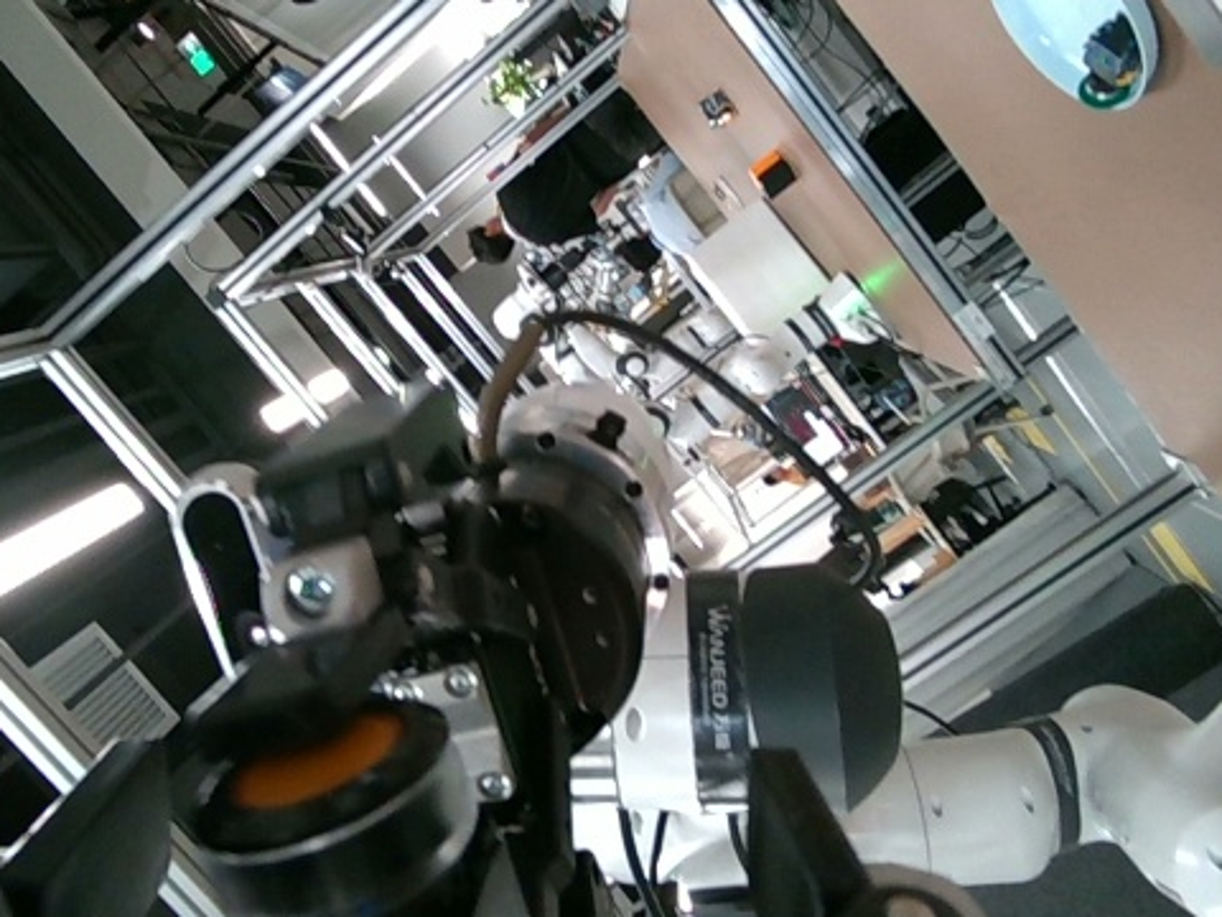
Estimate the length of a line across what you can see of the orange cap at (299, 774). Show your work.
Physical size ~ 3.3 cm
Opposite edges: (233, 802), (400, 732)
Size in the image = sqrt((400 - 233)**2 + (802 - 732)**2) = 181 px
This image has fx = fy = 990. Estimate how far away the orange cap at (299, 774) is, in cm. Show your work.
Depth = focal length * physical size / size in the image = 990 * 3.3 / 181 = 18.0 cm
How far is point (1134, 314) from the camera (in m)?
1.149
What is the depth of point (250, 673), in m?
0.206
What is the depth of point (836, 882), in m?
0.113
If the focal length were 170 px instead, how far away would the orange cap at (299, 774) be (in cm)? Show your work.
Depth = focal length * physical size / size in the image = 170 * 3.3 / 181 = 3.1 cm
